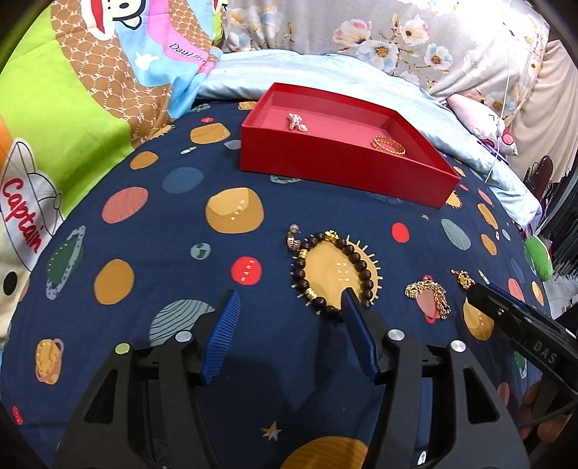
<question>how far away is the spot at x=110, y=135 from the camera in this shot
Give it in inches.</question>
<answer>It's about 7.3 in away.</answer>
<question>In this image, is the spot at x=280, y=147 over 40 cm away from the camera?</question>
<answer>Nope.</answer>
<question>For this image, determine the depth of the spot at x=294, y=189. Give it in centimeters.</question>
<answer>Depth: 20.2 cm.</answer>
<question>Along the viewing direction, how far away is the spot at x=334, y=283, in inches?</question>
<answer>Depth: 5.8 in.</answer>
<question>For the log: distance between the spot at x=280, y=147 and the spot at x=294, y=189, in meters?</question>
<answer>roughly 0.041 m</answer>
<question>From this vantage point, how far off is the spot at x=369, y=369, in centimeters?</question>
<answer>Approximately 6.6 cm.</answer>
